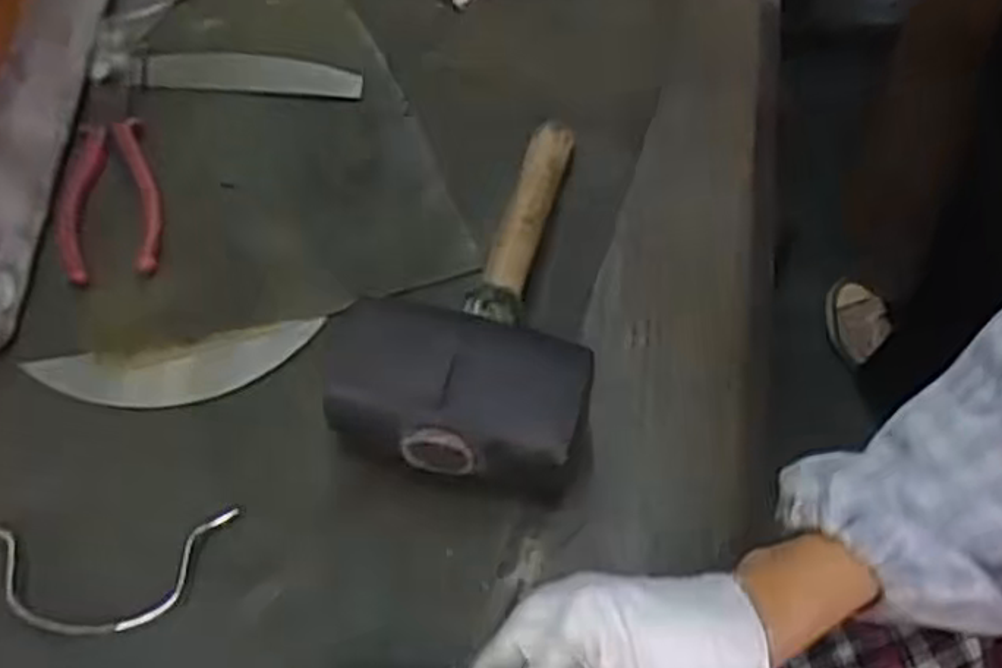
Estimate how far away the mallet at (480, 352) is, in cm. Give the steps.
Edge pixels: (539, 127), (539, 492)
Real size ~ 18.3 cm
Apparent size = 492 - 127 = 365 px
Focal length ~ 990 px
Depth = focal length * real size / apparent size = 990 * 18.3 / 365 = 49.6 cm
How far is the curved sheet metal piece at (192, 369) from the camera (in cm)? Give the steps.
Edge pixels: (21, 370), (327, 321)
Real size ~ 16.1 cm
Apparent size = sqrt((327 - 21)**2 + (370 - 321)**2) = 310 px
Depth = focal length * real size / apparent size = 990 * 16.1 / 310 = 51.4 cm
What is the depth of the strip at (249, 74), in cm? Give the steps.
Edge pixels: (136, 67), (363, 82)
Real size ~ 13.9 cm
Apparent size = sqrt((363 - 136)**2 + (82 - 67)**2) = 227 px
Depth = focal length * real size / apparent size = 990 * 13.9 / 227 = 60.6 cm
